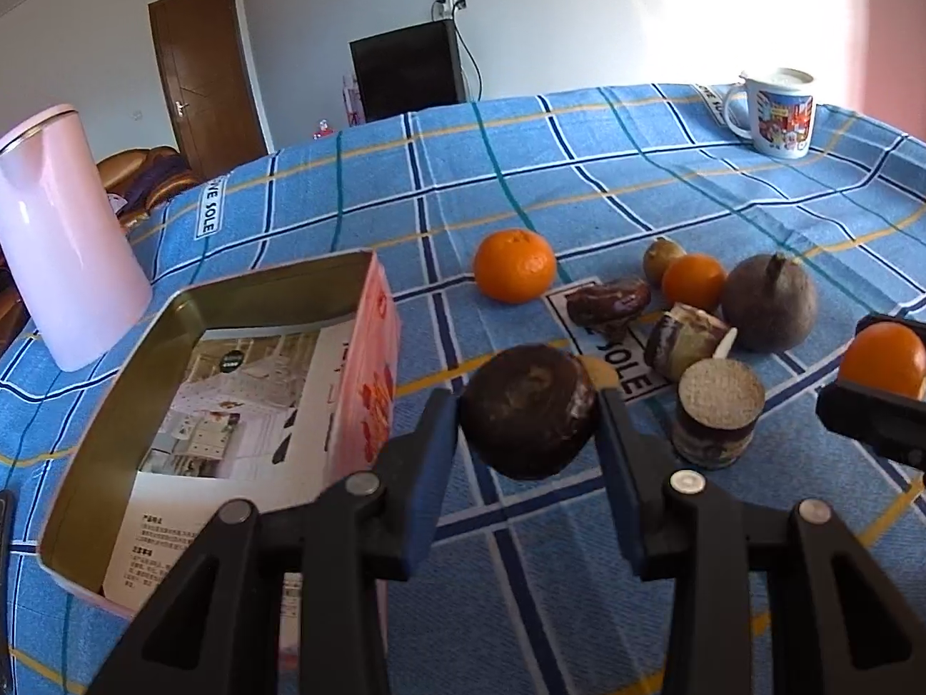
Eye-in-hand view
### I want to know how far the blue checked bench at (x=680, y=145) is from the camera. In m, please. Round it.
0.46 metres

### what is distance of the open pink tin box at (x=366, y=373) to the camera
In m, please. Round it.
0.17 metres

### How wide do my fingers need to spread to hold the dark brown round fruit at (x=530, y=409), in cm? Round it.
4 centimetres

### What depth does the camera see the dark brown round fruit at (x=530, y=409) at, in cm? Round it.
11 centimetres

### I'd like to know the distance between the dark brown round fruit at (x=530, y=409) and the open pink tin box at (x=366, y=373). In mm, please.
86 millimetres

